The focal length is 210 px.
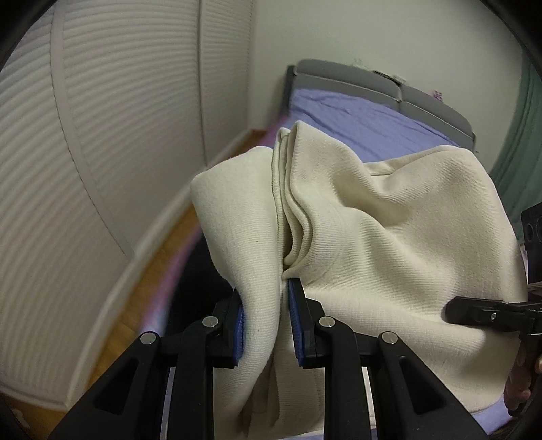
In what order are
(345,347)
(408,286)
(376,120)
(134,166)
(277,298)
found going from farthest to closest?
1. (376,120)
2. (134,166)
3. (408,286)
4. (277,298)
5. (345,347)

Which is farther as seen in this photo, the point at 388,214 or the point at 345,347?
the point at 388,214

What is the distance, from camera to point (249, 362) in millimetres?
84

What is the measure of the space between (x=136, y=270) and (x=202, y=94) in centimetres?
119.8

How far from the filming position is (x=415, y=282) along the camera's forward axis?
0.13 metres

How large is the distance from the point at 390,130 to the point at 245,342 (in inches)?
54.86

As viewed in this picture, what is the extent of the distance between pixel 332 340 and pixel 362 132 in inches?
46.00

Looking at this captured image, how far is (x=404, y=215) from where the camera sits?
158 mm

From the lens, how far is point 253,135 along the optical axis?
7.072ft

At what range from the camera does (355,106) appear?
1.16m

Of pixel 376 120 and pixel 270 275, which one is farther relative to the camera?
pixel 376 120

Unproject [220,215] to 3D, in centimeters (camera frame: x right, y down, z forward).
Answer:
(-2.6, -1.0, 11.2)

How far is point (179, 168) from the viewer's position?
116.0cm

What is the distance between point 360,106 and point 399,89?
0.62m

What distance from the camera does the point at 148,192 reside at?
0.95 m

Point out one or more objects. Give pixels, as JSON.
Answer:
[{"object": "cream pants", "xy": [389, 237]}]

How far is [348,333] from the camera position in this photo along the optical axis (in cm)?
6.9

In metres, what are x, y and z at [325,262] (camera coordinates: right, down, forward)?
(0.035, 0.018, 0.123)
